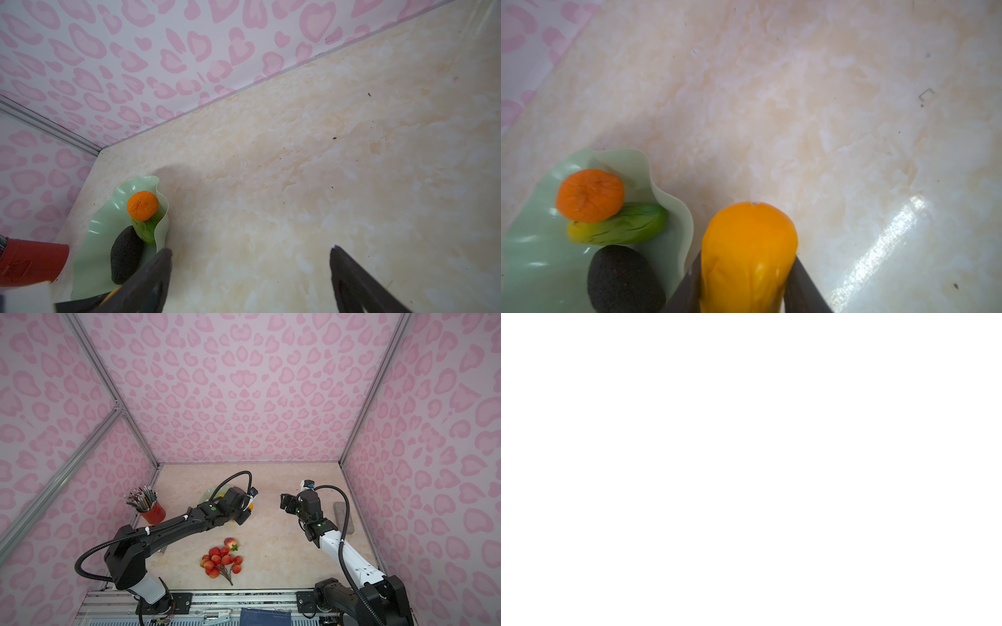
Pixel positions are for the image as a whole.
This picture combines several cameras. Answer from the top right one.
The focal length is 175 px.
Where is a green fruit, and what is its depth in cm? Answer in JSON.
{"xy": [620, 225], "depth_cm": 17.7}
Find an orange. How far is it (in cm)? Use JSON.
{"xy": [590, 195], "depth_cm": 15.8}
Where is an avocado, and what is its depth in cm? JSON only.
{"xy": [624, 279], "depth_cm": 17.3}
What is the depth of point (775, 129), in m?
0.205
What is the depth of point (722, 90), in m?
0.227
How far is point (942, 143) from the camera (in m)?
0.167
